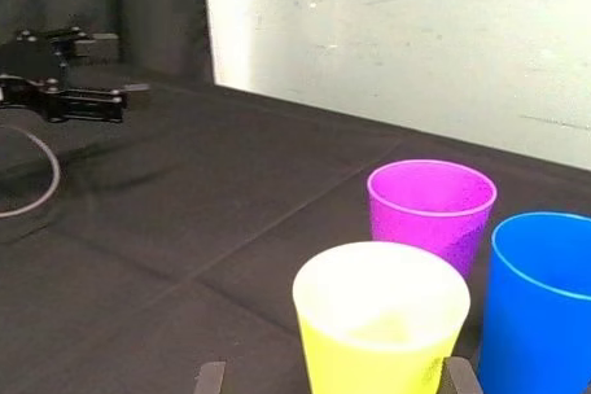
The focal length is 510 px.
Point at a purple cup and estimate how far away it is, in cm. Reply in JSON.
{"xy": [454, 214], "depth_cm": 23.2}
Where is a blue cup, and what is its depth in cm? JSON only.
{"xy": [574, 279], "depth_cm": 23.9}
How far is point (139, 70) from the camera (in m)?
0.795
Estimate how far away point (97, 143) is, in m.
0.542
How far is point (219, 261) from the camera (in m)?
0.351
